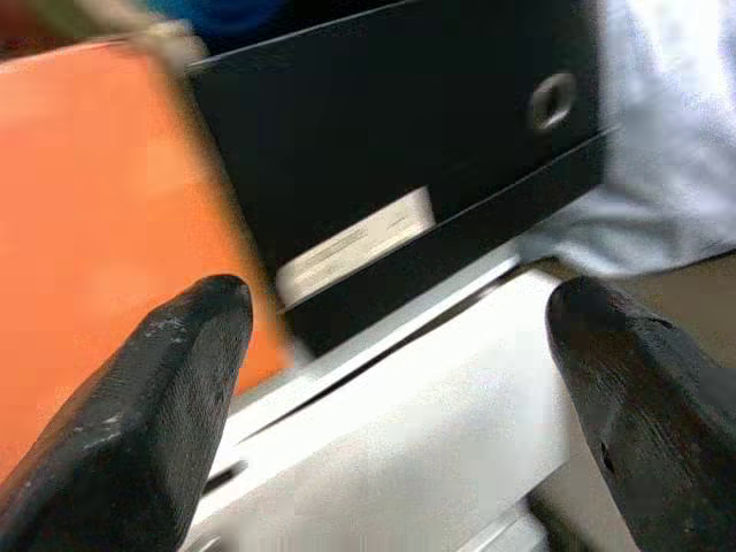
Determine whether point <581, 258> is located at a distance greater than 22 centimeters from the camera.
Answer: yes
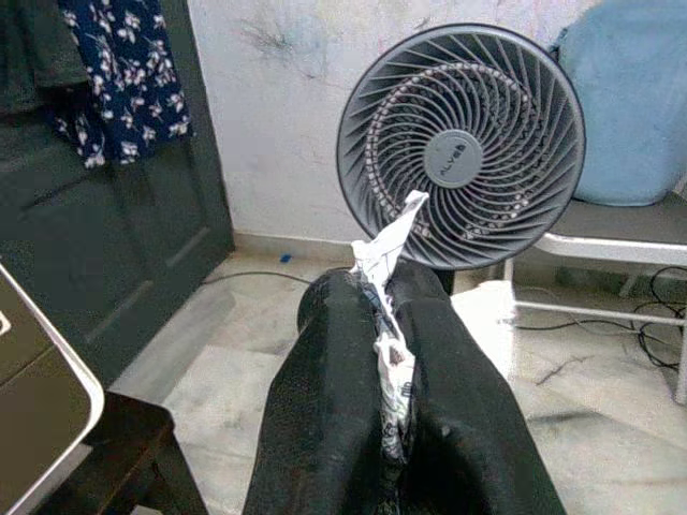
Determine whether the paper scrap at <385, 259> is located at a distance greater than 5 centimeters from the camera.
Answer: yes
